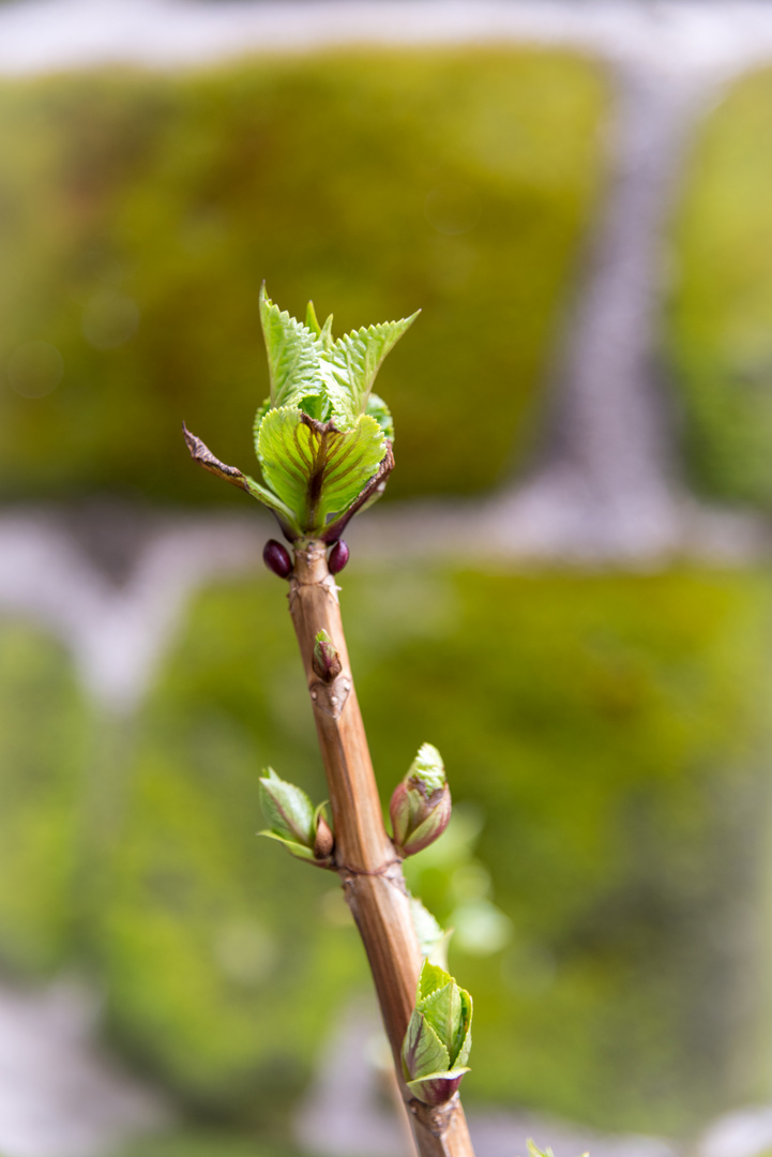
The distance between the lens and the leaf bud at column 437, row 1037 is 12.3 centimetres.
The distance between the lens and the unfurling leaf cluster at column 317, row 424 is 11.5 centimetres.
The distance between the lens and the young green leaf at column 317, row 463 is 11.9 centimetres.
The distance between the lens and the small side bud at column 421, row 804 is 13.0 centimetres.
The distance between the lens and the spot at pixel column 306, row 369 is 12.5 centimetres.
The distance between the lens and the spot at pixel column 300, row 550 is 12.5 centimetres.
